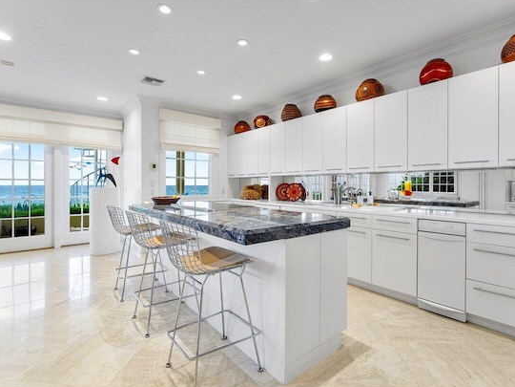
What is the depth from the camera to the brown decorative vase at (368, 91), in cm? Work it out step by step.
Edge pixels: (354, 95), (384, 87)
Physical size across the view ≈ 36.4 cm
Apparent size = √((384 − 354)² + (95 − 87)²) = 31 px
Focal length ≈ 290 px
Depth = focal length × physical size ÷ apparent size = 290 × 36.4 ÷ 31 = 340.5 cm
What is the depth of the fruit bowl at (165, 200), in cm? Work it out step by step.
Edge pixels: (151, 199), (180, 198)
Physical size across the view ≈ 32.4 cm
Apparent size = √((180 − 151)² + (199 − 198)²) = 29 px
Depth = focal length × physical size ÷ apparent size = 290 × 32.4 ÷ 29 = 324.0 cm
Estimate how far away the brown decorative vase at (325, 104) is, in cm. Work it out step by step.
Edge pixels: (313, 106), (336, 100)
Physical size across the view ≈ 32.3 cm
Apparent size = √((336 − 313)² + (106 − 100)²) = 24 px
Depth = focal length × physical size ÷ apparent size = 290 × 32.3 ÷ 24 = 390.3 cm
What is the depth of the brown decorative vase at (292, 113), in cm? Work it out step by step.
Edge pixels: (280, 114), (302, 114)
Physical size across the view ≈ 33.5 cm
Apparent size = 302 − 280 = 22 px
Depth = focal length × physical size ÷ apparent size = 290 × 33.5 ÷ 22 = 441.6 cm
